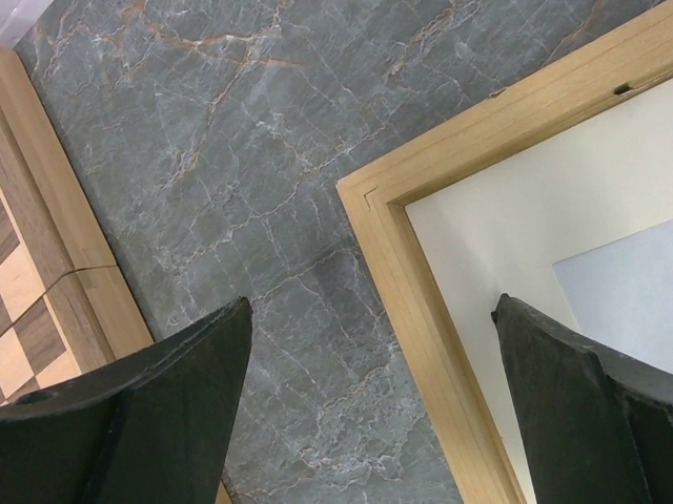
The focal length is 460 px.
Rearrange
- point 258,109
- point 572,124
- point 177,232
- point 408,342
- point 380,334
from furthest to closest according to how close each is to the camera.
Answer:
point 177,232, point 258,109, point 380,334, point 408,342, point 572,124

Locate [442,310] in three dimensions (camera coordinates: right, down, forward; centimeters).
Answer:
(3.6, 2.0, 15.3)

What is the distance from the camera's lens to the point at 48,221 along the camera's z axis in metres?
0.230

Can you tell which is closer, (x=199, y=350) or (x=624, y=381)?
(x=624, y=381)

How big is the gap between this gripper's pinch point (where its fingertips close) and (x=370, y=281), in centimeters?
2.8

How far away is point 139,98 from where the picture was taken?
22.9 centimetres

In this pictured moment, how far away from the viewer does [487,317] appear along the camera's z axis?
0.149 metres

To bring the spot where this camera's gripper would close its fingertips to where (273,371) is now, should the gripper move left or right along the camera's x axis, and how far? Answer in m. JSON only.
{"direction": "left", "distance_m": 0.040}

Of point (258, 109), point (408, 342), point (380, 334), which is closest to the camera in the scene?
point (408, 342)

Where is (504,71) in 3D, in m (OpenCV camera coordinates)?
(0.056, -0.060, 0.146)

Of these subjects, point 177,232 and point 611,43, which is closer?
point 611,43

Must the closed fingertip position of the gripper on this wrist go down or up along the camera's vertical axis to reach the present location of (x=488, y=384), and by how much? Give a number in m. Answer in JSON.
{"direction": "down", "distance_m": 0.026}

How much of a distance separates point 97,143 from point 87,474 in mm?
215

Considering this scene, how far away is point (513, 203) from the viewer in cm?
14.2

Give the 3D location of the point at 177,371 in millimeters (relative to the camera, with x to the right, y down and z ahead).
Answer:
(-33, 25, 98)

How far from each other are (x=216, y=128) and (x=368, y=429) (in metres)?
0.144

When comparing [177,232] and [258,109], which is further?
[177,232]

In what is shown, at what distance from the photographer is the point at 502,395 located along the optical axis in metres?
0.148

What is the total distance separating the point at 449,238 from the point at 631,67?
72 mm

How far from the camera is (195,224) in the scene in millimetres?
217

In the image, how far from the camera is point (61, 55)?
10.00 inches

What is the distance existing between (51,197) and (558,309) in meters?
0.235

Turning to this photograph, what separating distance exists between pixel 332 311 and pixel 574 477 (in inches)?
4.35

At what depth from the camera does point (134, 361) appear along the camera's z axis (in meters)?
0.098

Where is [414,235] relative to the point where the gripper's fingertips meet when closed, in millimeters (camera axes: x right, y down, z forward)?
(14, -25, 9)

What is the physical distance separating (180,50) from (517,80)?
151 mm

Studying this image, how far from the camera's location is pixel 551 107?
12.7 centimetres
